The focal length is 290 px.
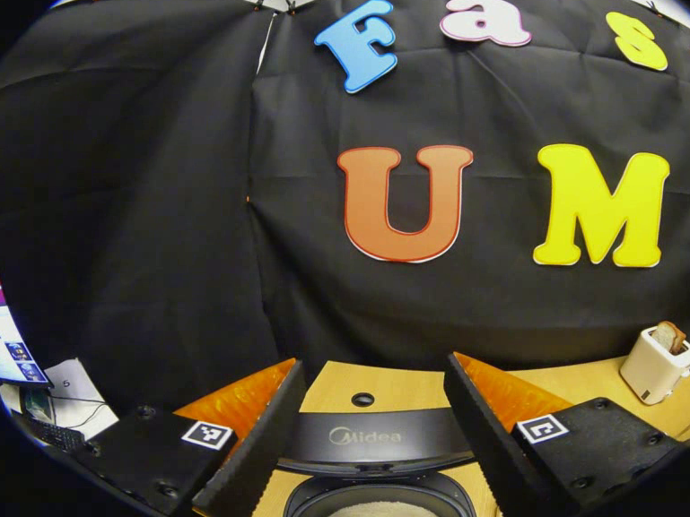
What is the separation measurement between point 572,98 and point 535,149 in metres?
0.174

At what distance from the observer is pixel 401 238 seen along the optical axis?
2.135 feet

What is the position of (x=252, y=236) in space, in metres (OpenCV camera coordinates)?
(-0.287, -0.075, 0.846)

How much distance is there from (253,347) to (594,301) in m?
1.002

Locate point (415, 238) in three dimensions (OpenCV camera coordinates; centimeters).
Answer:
(16.2, -5.0, 63.5)

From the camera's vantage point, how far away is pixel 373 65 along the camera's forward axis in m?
0.582

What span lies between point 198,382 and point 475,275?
2.931 ft

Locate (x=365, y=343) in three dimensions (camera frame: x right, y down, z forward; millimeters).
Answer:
(53, 270, 758)

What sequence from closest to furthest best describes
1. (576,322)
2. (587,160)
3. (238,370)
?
(587,160), (576,322), (238,370)

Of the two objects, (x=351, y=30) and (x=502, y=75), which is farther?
(x=351, y=30)

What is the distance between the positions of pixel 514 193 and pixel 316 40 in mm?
769

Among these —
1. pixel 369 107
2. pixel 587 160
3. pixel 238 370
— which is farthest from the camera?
pixel 238 370

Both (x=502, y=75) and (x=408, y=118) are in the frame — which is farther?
(x=408, y=118)

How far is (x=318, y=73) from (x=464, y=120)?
0.468 m

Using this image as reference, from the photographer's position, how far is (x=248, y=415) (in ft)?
0.296

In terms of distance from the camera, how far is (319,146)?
71.8cm

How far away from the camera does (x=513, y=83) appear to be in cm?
42.1

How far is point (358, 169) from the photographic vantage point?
26.68 inches

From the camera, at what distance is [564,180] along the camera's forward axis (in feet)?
1.414

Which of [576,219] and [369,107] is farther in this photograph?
[369,107]

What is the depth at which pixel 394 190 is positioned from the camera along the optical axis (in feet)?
2.123

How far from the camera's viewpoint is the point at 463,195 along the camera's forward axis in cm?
56.6

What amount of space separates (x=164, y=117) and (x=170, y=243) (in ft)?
1.244
